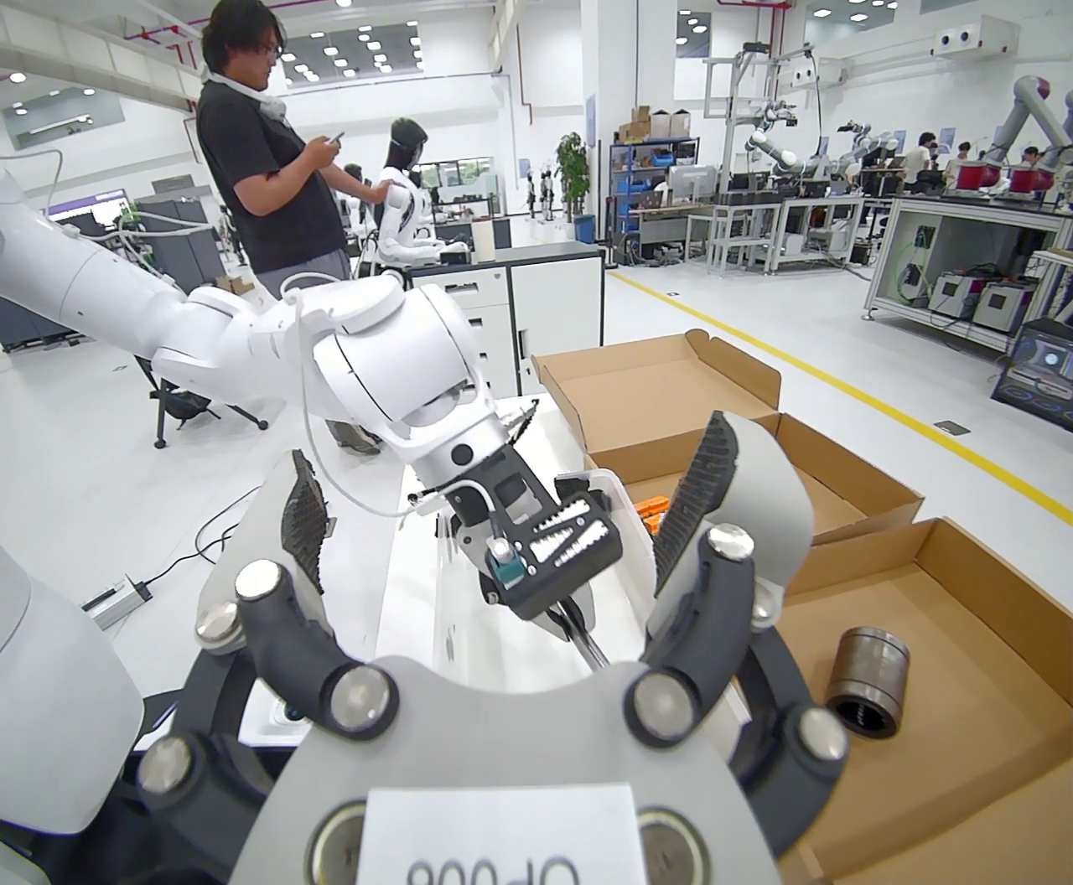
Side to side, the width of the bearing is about 2.0 inches.
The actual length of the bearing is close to 3.2 inches.
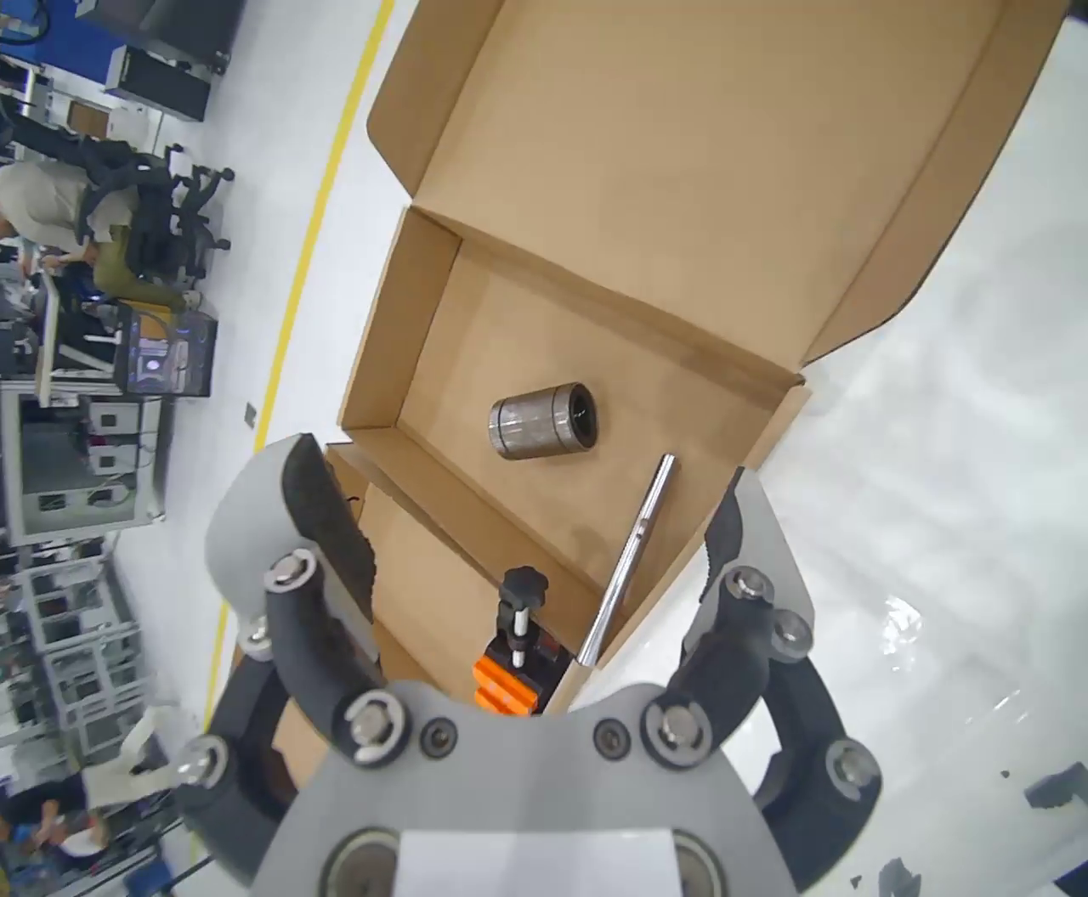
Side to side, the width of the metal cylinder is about 1.9 inches.
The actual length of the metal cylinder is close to 3.3 inches.
